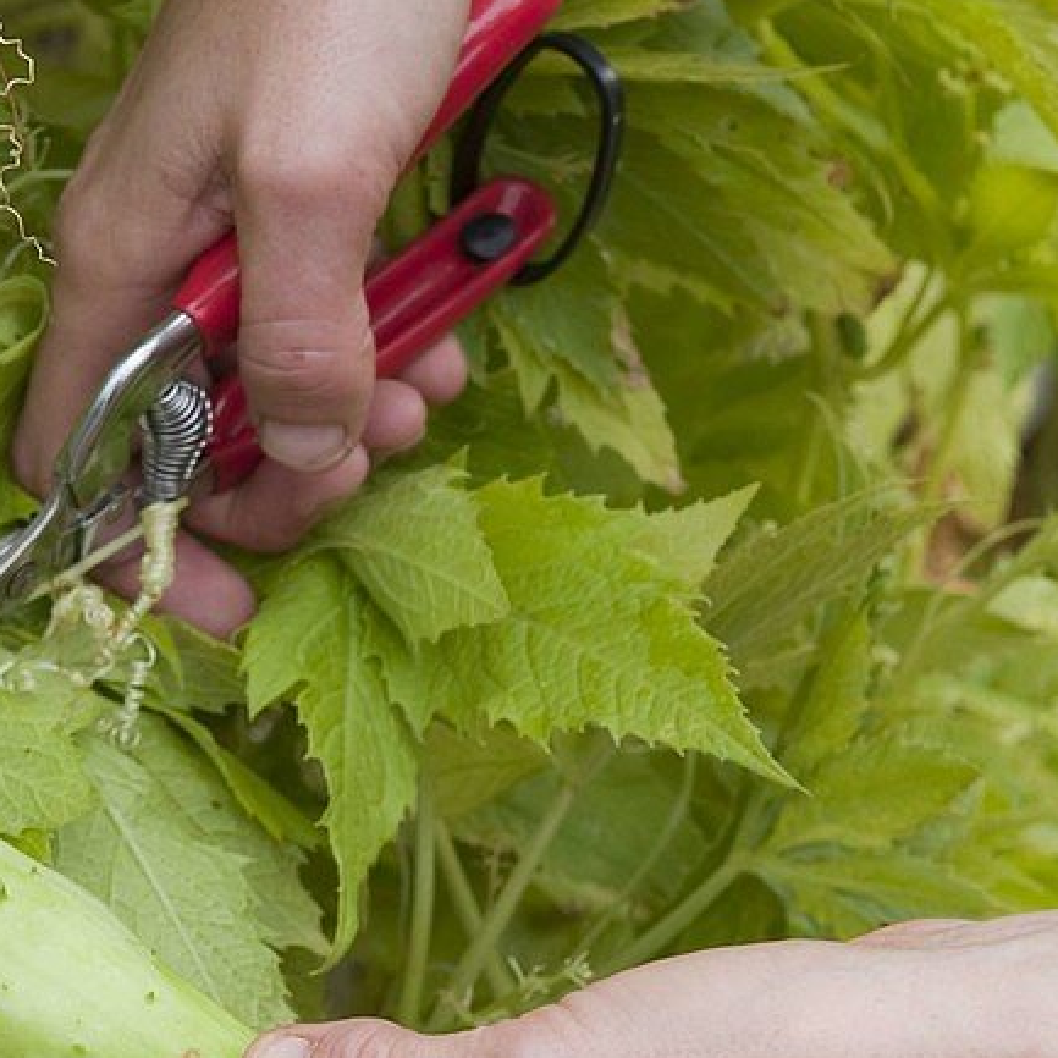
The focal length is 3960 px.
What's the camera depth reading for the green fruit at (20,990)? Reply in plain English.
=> The camera sees the green fruit at (20,990) at a depth of 59.3 cm.
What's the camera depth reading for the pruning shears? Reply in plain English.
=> The camera sees the pruning shears at a depth of 66.1 cm.
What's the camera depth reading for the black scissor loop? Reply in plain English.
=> The camera sees the black scissor loop at a depth of 70.8 cm.
